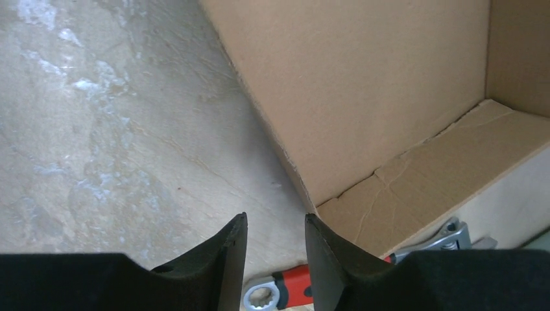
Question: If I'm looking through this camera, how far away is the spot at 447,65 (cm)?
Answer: The depth is 20.5 centimetres.

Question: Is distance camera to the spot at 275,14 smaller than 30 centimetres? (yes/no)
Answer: Yes

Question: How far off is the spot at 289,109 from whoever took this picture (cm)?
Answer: It's roughly 18.7 centimetres from the lens.

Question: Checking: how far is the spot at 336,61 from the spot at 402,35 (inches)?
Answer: Estimated: 2.0 inches.

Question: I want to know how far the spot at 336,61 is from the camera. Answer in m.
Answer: Looks like 0.184 metres.

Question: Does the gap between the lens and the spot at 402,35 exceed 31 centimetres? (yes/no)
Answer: No

